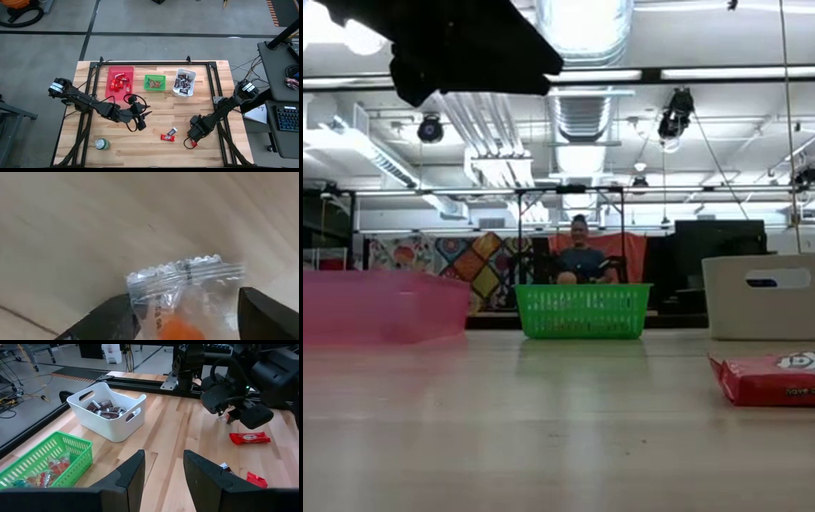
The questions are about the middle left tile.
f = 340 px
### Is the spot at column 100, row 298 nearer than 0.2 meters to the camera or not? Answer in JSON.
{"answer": true}

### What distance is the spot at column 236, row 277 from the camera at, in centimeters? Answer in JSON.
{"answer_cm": 10.6}

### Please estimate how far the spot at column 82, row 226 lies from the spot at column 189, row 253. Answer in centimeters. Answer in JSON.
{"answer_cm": 3.2}

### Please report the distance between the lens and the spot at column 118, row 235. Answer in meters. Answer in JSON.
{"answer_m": 0.095}

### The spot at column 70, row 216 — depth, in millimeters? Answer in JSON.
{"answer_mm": 90}

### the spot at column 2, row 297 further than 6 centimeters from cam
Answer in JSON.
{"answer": true}

